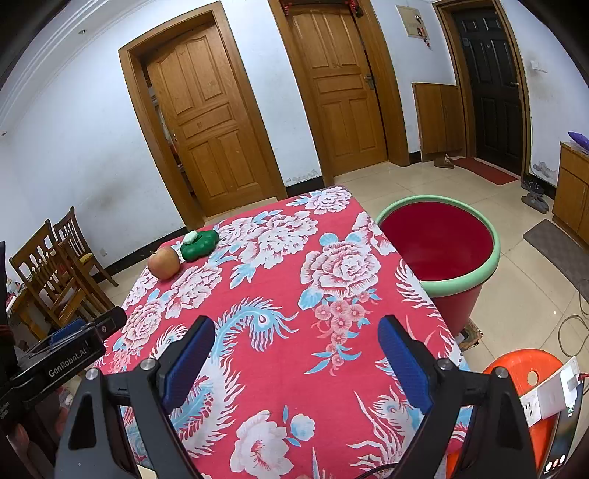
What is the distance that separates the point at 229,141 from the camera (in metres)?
1.84

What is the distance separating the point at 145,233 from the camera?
1.87 meters

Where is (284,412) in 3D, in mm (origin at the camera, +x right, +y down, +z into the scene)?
(-10, 143, 172)

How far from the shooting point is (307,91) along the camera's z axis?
4.956 feet

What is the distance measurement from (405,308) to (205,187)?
226.8 cm

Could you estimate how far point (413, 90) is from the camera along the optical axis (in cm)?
155.6

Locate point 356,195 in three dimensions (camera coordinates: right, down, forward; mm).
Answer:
(502, -494, 1753)

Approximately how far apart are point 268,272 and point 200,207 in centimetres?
218.2

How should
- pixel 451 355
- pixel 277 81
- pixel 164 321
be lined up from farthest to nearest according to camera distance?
pixel 277 81
pixel 164 321
pixel 451 355

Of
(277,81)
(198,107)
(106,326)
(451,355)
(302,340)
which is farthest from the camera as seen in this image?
(198,107)

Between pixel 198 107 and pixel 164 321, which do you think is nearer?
pixel 164 321

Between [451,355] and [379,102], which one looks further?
[379,102]

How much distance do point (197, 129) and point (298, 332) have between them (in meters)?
2.17

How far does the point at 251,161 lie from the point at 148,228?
1192 millimetres

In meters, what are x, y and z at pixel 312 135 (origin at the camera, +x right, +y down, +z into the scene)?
(0.145, -1.035, 1.737)

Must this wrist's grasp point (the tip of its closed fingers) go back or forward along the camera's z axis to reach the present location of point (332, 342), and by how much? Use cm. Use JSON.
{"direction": "forward", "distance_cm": 9.3}

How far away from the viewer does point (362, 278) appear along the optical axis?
28.3 centimetres

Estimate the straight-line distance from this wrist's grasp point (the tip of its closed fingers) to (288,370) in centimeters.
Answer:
11.3

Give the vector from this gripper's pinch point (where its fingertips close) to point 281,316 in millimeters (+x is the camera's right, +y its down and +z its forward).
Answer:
(-18, 37, 140)

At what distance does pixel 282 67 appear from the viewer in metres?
1.35

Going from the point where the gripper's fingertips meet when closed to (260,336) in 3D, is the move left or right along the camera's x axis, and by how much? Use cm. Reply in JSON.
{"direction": "left", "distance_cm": 4.3}

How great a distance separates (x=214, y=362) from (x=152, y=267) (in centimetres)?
26.7

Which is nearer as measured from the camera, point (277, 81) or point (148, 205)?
point (277, 81)

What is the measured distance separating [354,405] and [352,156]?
93.06 inches

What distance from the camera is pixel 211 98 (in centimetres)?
157.2

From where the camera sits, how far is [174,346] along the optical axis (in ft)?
0.26

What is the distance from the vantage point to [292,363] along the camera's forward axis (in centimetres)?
21.4
